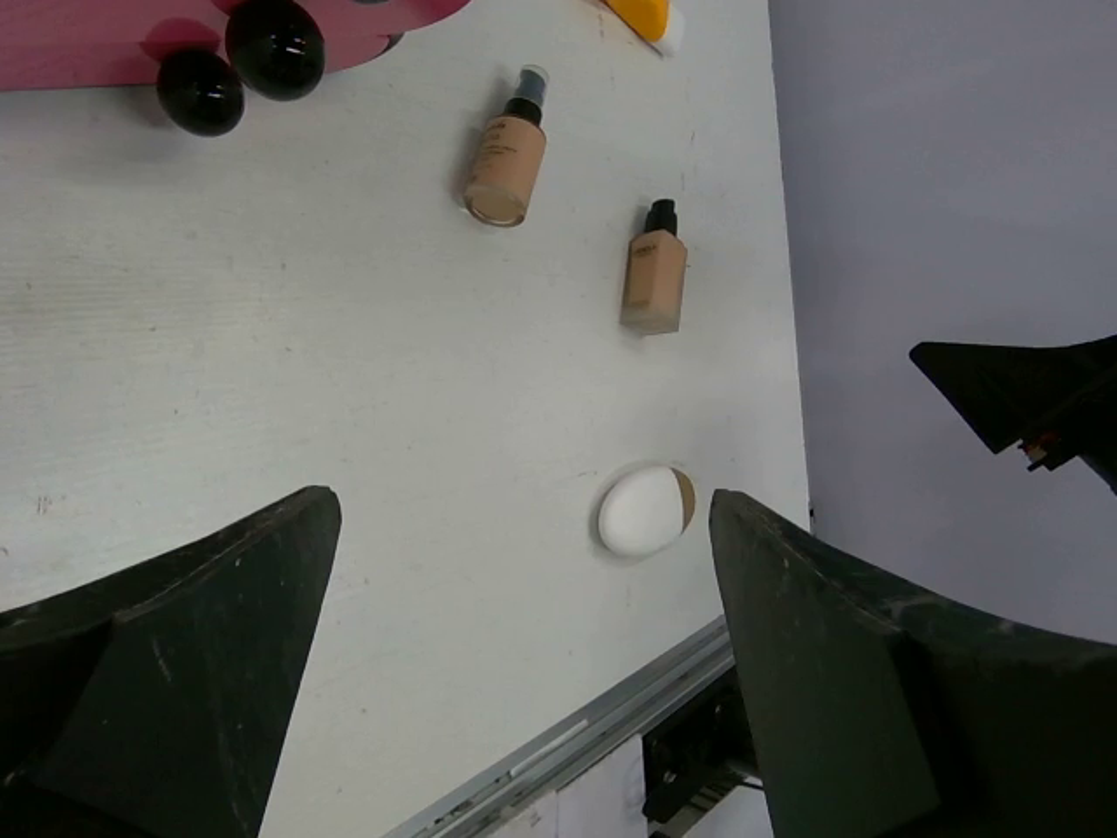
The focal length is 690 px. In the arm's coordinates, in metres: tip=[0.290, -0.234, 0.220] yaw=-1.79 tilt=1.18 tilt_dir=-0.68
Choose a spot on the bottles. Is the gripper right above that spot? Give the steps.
Bottles: pixel (507, 163)
Spot straight below the gripper: (178, 493)
Offset right in the picture ≈ 0.144 m
Offset up in the picture ≈ 0.181 m
Picture right, in the arm's axes = (cos(yaw), sin(yaw)) = (cos(-1.79), sin(-1.79)) = (-0.217, -0.976)
Picture up, in the arm's axes = (-sin(yaw), cos(yaw)) = (0.976, -0.217)
Move = offset right × picture right + offset up × picture up = 0.144 × (-0.217, -0.976) + 0.181 × (0.976, -0.217) = (0.145, -0.180) m
Target = tip + move = (0.290, -0.234) + (0.145, -0.180) = (0.435, -0.414) m
Length of the move = √(0.145² + (-0.180)²) = 0.231 m
Lined up (within 0.02 m)? 0.231 ≥ 0.02, so no
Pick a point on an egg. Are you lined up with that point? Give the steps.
Egg: pixel (648, 508)
Spot straight below the gripper: (178, 493)
Offset right in the picture ≈ 0.310 m
Offset up in the picture ≈ -0.012 m
Picture right, in the arm's axes = (cos(yaw), sin(yaw)) = (cos(-1.79), sin(-1.79)) = (-0.217, -0.976)
Picture up, in the arm's axes = (-sin(yaw), cos(yaw)) = (0.976, -0.217)
Move = offset right × picture right + offset up × picture up = 0.310 × (-0.217, -0.976) + (-0.012) × (0.976, -0.217) = (-0.079, -0.300) m
Target = tip + move = (0.290, -0.234) + (-0.079, -0.300) = (0.211, -0.534) m
Length of the move = √((-0.079)² + (-0.300)²) = 0.310 m
Lined up (within 0.02 m)? 0.310 ≥ 0.02, so no
